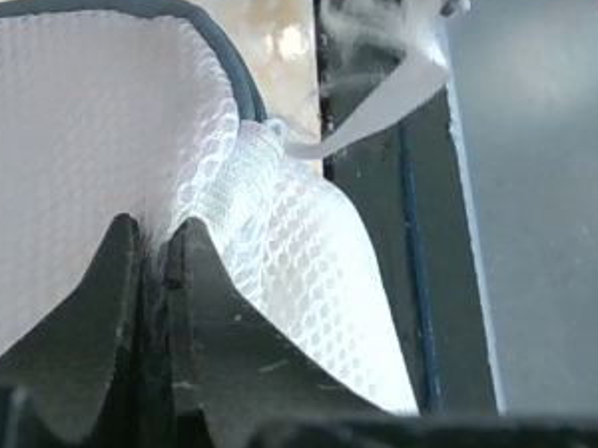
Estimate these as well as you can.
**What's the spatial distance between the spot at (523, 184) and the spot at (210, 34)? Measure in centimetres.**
It's about 44.4 cm.

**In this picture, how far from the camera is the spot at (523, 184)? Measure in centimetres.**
Close to 58.6 cm.

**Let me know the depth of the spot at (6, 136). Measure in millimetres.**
About 178 mm from the camera.

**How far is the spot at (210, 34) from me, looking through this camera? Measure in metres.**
0.172 m, roughly.

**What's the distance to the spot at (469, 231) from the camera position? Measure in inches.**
Close to 19.8 in.

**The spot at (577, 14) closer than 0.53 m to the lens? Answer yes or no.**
No

